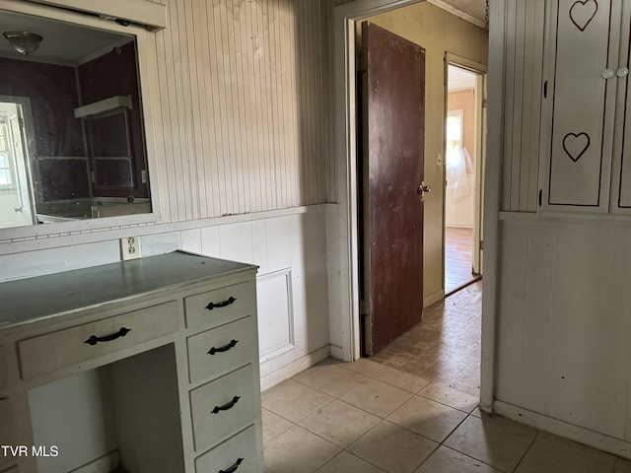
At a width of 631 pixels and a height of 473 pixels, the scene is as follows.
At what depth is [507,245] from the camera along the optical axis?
1.99 metres

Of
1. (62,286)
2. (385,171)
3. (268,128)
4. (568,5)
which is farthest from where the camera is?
(385,171)

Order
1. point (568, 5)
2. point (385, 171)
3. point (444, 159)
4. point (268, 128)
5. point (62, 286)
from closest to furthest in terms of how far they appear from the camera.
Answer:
point (62, 286) < point (568, 5) < point (268, 128) < point (385, 171) < point (444, 159)

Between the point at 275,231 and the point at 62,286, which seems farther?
the point at 275,231

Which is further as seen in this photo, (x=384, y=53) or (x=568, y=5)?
(x=384, y=53)

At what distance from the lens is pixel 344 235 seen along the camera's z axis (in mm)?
2607

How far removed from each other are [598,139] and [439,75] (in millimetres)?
2112

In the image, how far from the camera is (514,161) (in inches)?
75.2

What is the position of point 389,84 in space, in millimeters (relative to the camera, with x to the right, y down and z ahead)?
(476, -975, 2754)

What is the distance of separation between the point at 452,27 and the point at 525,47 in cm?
214

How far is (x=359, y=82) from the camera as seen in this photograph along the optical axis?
2598mm

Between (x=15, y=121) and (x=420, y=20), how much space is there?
2918 millimetres

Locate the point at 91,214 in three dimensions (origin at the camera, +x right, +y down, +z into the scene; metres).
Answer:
(-0.86, -0.09, 1.66)

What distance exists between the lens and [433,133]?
3.59 meters

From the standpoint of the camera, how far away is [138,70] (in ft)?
5.68

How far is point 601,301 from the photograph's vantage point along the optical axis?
177 cm

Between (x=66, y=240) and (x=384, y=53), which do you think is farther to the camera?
(x=384, y=53)

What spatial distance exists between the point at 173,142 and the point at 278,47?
839mm

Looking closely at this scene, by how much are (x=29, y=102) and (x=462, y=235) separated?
6.64 m

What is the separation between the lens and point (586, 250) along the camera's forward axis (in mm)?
1783

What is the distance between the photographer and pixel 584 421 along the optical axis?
1.87 meters

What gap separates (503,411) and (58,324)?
1.96 meters

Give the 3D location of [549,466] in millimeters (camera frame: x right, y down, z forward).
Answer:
(949, 933, 1744)
